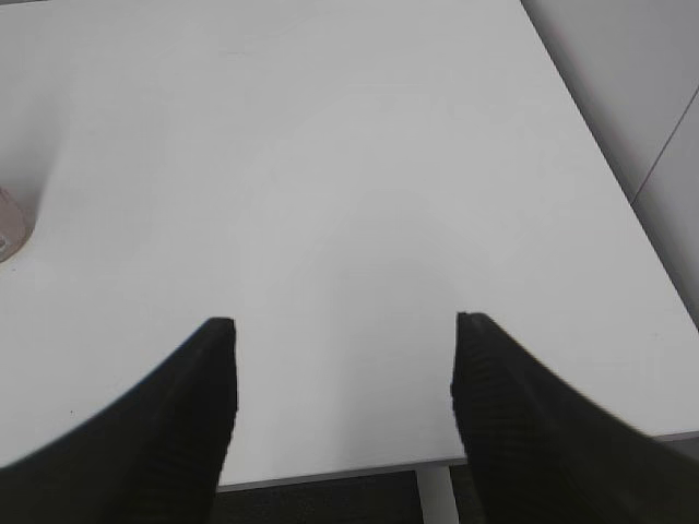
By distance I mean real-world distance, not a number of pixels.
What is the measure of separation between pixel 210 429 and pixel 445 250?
328mm

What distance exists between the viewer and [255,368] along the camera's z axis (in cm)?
35.7

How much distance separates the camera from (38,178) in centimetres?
45.2

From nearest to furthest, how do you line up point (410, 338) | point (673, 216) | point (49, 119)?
point (410, 338) < point (673, 216) < point (49, 119)

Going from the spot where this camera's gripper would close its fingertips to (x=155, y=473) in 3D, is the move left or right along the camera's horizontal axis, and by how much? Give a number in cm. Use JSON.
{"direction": "left", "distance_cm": 2.6}

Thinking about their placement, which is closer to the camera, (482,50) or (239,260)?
(239,260)

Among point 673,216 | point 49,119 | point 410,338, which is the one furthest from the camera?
point 49,119

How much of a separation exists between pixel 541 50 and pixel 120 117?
418 millimetres

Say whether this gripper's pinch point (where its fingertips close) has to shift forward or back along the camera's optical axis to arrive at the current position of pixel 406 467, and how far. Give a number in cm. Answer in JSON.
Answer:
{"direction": "forward", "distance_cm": 20.6}

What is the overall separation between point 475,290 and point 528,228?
0.243 ft

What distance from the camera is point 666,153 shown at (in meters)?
0.431

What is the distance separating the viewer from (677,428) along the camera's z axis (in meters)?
0.334

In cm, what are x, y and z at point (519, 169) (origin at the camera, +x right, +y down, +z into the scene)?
(14.3, -6.2, 45.9)

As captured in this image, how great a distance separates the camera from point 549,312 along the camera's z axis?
38.0 cm

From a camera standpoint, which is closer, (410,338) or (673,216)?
(410,338)

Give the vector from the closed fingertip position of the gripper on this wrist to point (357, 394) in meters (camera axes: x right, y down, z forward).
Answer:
(0.005, 0.073, 0.226)

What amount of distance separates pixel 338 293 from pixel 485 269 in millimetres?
112

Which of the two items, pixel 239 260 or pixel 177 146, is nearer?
pixel 239 260

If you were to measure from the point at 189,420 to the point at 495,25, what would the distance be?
58.4 cm

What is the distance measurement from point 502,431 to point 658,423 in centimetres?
30.6

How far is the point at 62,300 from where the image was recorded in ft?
1.268

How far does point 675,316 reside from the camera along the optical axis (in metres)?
0.378

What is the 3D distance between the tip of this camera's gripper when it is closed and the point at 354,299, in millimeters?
266

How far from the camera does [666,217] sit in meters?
0.437

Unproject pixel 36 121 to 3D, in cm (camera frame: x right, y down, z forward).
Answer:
(-28.7, -11.0, 49.2)

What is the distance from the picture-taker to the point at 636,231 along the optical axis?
42.1 cm

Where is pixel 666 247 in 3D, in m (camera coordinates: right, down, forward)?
(0.255, 0.004, 0.438)
